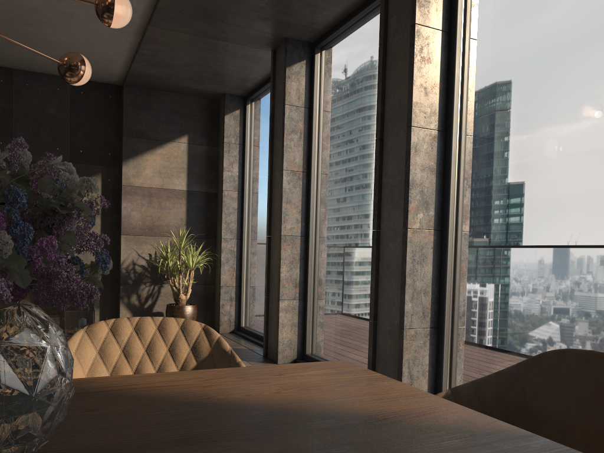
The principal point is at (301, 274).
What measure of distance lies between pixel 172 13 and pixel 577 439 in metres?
4.42

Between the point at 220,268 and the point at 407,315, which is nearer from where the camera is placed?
the point at 407,315

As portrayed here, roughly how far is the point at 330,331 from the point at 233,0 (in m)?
2.81

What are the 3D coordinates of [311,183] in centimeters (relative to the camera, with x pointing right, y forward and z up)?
(9, 486, 85)

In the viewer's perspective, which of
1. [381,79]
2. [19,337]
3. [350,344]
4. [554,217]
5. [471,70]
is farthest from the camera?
[350,344]

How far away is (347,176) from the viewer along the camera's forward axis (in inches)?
171

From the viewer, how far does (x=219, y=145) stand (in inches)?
267

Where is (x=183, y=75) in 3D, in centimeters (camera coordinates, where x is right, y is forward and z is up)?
(-134, 588, 224)

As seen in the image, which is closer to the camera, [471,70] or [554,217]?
[554,217]

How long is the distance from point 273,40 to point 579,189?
339 centimetres

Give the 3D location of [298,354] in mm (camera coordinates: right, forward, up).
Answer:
(-31, 4954, -760)

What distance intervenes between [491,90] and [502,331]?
4.38ft

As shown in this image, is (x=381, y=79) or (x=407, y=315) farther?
(x=381, y=79)

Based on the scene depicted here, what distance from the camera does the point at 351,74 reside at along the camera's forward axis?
4.28 metres

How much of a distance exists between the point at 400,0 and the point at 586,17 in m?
1.21

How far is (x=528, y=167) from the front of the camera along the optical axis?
8.77 feet

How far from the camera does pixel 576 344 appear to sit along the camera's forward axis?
2.41 metres

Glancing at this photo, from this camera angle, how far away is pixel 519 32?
2734mm

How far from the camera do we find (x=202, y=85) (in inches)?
244

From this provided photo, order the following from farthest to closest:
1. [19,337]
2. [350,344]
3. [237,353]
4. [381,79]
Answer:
[237,353] > [350,344] > [381,79] > [19,337]

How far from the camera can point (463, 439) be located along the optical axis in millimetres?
750

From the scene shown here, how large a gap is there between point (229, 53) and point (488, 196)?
3.37 meters

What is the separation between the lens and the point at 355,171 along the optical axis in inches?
166
